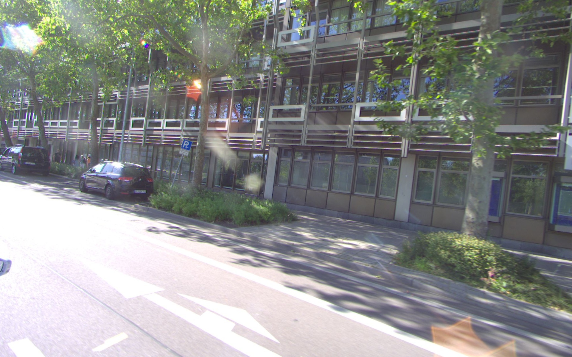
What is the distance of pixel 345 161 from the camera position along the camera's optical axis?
16809mm

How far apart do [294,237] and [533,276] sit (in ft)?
18.7

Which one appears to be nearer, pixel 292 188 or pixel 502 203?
pixel 502 203

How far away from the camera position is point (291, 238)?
8.49 metres

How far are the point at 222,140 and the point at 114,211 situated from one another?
13.6 m

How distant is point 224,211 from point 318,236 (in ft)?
10.6

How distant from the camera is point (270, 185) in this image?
17226 millimetres

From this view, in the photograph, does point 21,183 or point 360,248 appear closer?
point 360,248

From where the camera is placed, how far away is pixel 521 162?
11.7 m

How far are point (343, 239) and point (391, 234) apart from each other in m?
3.09

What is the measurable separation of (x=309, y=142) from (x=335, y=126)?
2.17m

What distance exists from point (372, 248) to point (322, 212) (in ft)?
23.8

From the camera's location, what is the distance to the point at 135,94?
90.7ft

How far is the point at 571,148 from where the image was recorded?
32.3 ft

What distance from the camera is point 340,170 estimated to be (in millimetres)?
16043

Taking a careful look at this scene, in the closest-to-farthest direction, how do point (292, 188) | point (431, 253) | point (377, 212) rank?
point (431, 253) → point (377, 212) → point (292, 188)

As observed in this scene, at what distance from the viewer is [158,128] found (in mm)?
25370

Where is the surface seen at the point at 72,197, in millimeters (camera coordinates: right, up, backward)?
(-8467, -438, -11595)

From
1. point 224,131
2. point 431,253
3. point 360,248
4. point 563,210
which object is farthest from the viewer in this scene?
point 224,131

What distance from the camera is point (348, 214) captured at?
14790 millimetres

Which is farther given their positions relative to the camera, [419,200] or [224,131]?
[224,131]

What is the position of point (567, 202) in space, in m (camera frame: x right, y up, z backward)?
(10.11, -0.57, -10.61)

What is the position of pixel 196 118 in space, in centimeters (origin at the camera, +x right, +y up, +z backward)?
(-767, 550, -2472)
